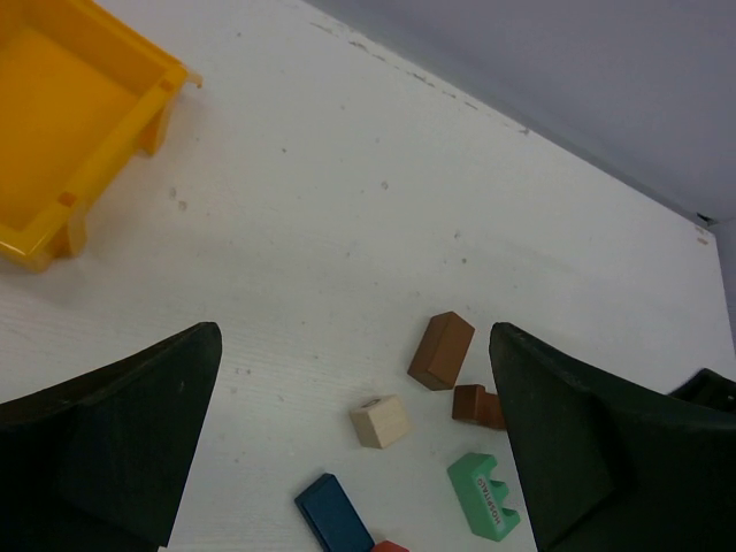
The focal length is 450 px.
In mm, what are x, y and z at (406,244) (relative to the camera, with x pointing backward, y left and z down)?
(-417, -29, -33)

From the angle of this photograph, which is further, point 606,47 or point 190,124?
point 606,47

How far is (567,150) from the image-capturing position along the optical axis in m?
0.614

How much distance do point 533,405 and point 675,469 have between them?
51 millimetres

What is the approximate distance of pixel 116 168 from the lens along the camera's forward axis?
0.306 metres

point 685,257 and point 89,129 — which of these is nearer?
point 89,129

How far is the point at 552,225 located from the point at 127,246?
0.447 m

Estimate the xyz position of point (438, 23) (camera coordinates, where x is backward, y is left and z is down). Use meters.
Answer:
(-0.482, -0.069, -0.278)

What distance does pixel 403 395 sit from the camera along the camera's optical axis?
375mm

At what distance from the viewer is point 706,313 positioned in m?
0.668

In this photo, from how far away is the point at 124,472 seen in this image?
8.9 cm

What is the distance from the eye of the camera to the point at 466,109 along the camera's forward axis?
0.510 meters

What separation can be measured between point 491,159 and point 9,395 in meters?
0.471

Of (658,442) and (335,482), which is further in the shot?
(335,482)

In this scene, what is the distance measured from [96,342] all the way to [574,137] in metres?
0.616

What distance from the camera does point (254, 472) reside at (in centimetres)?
30.3

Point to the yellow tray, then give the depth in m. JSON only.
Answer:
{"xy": [69, 220], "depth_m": 0.224}

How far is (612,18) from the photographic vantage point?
0.456 meters
